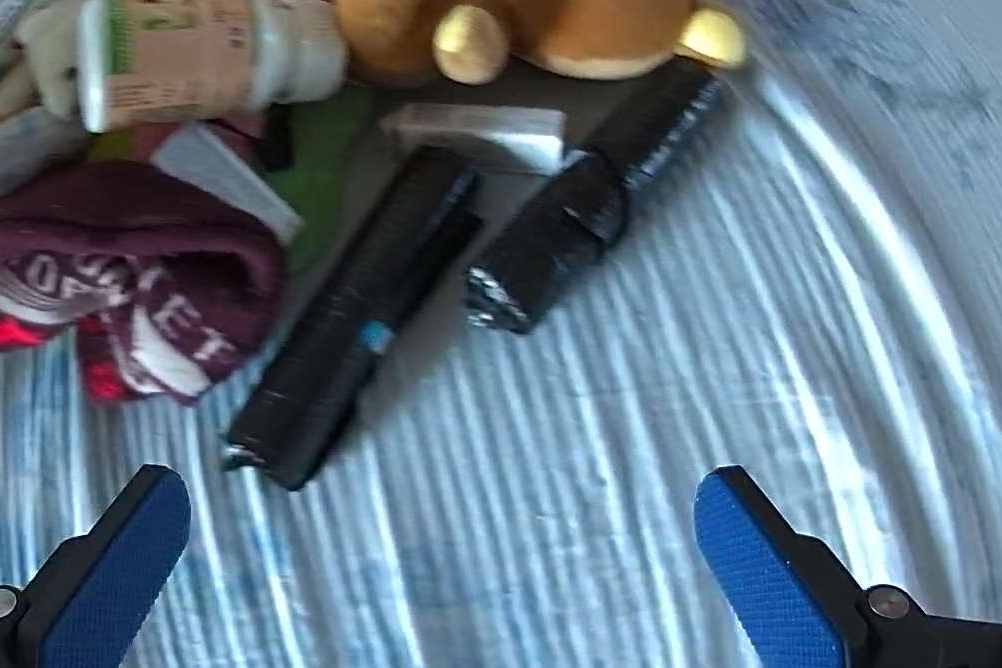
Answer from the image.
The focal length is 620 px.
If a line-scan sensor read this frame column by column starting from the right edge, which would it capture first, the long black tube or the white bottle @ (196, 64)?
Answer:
the long black tube
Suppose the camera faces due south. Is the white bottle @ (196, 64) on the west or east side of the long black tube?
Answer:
east
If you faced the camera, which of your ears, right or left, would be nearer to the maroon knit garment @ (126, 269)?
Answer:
right
